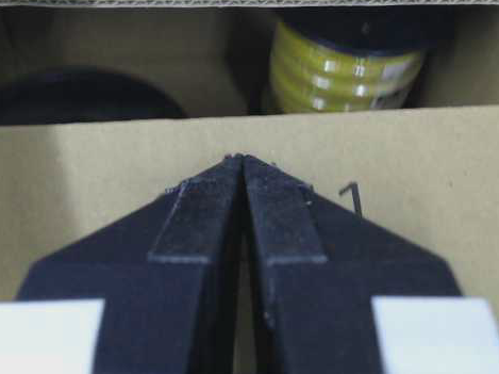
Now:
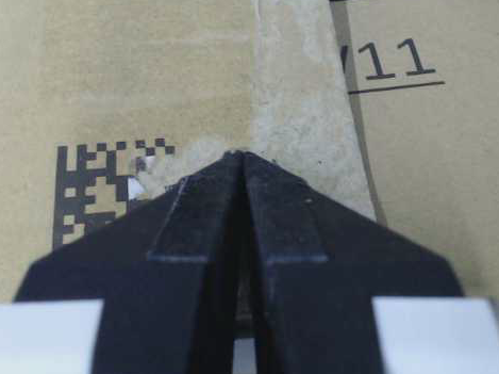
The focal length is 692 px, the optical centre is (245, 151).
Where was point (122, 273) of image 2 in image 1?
on the gripper
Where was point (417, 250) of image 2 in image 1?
on the gripper
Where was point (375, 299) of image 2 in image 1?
on the gripper
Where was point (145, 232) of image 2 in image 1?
on the gripper
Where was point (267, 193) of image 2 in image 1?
on the gripper
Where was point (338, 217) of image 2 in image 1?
on the gripper
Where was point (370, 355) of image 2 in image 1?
on the gripper
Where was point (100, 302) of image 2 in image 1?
on the gripper
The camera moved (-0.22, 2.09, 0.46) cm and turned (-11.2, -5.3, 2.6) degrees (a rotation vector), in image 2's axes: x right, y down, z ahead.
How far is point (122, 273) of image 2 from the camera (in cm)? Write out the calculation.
Match in image 1: it moves with the camera, so can't triangulate
Depth by eye: about 9.3 cm
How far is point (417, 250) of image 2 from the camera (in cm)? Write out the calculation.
Match in image 1: it moves with the camera, so can't triangulate
Depth by eye: about 10.0 cm
